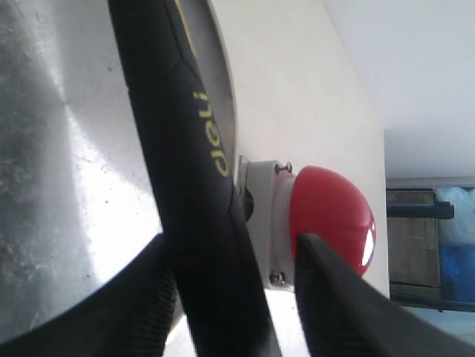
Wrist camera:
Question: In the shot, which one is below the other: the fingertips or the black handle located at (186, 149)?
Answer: the fingertips

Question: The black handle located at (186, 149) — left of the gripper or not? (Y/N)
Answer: Y

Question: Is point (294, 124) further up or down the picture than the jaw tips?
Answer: up

